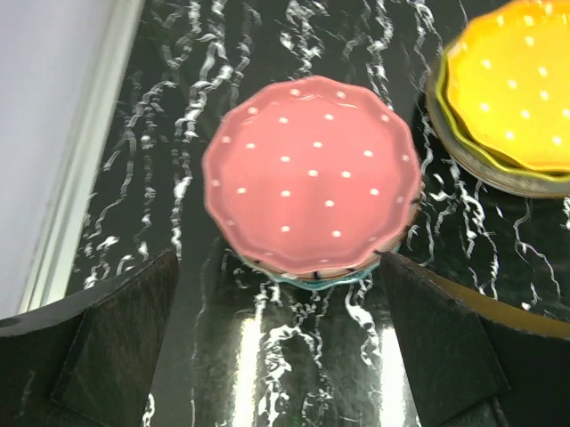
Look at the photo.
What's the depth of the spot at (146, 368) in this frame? 11.5 cm
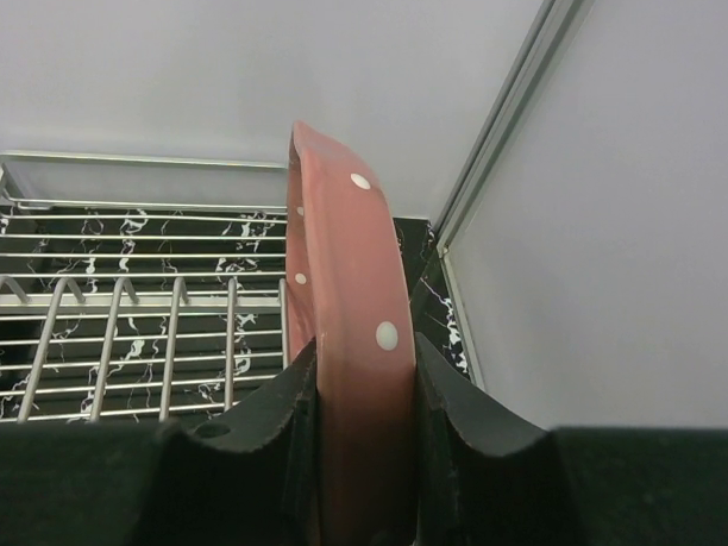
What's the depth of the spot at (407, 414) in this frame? 10.9 cm
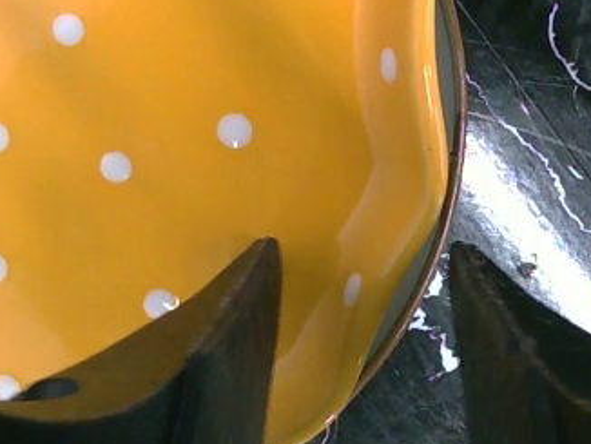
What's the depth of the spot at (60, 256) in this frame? 15.9 cm
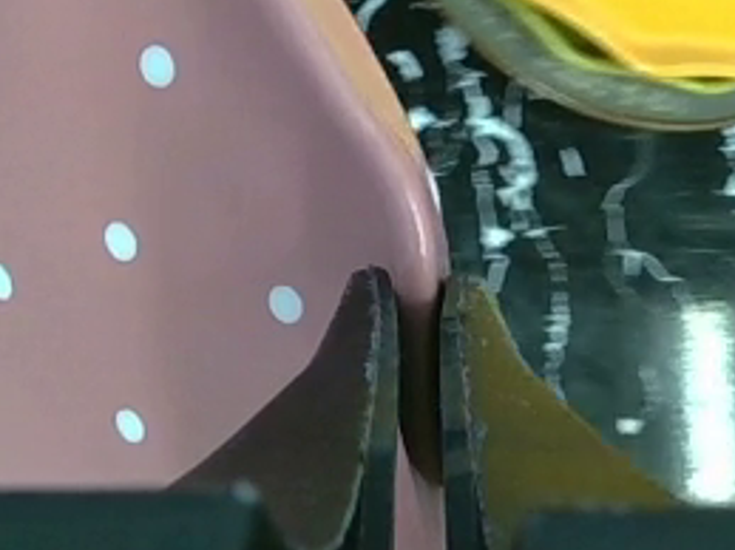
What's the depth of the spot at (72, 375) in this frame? 17.5 cm
